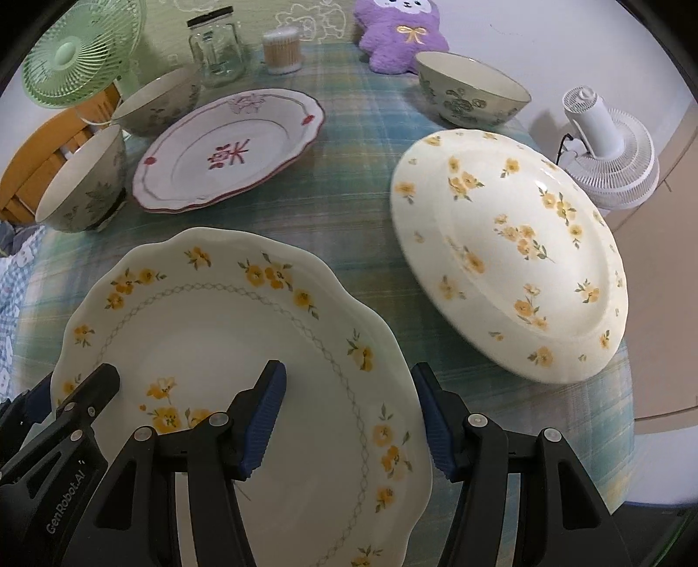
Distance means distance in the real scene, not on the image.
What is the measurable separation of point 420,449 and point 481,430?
0.029 meters

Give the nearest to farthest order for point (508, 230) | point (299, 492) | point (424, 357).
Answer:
point (299, 492)
point (424, 357)
point (508, 230)

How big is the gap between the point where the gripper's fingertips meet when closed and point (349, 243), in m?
0.082

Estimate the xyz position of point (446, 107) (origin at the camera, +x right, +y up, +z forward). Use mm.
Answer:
(93, 180, 194)

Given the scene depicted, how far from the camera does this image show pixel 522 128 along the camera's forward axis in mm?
246

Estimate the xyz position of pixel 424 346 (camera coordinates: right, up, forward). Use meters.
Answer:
(0.043, -0.027, 0.145)

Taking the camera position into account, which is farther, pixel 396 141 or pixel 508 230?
pixel 396 141

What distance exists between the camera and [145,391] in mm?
114

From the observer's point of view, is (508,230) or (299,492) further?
(508,230)

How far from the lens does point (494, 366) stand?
5.49 inches

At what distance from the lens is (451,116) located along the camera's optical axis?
0.204 metres

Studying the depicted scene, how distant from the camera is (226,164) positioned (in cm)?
19.5

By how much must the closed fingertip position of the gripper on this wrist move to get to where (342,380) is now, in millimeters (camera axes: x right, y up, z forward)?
(-3, 1, -16)

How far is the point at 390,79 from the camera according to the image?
0.274 meters

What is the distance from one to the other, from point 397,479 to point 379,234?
0.464 ft

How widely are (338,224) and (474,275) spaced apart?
93 millimetres

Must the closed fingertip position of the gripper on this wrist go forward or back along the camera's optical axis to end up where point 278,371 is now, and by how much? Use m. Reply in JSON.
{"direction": "back", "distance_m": 0.020}

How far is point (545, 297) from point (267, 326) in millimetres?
177

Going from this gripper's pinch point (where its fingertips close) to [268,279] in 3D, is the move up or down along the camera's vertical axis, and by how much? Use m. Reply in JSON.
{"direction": "up", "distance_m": 0.045}

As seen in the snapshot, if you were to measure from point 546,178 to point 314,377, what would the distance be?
241 mm

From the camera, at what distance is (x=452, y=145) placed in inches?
6.61

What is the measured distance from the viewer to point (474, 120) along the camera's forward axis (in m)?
0.192

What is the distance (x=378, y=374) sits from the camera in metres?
0.103

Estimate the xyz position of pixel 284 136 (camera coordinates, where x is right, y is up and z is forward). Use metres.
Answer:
(-0.055, 0.144, 0.203)

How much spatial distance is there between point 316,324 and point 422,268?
5.7cm

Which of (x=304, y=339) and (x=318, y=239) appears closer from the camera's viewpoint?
(x=304, y=339)

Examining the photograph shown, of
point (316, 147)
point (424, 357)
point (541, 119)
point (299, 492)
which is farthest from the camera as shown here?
point (541, 119)
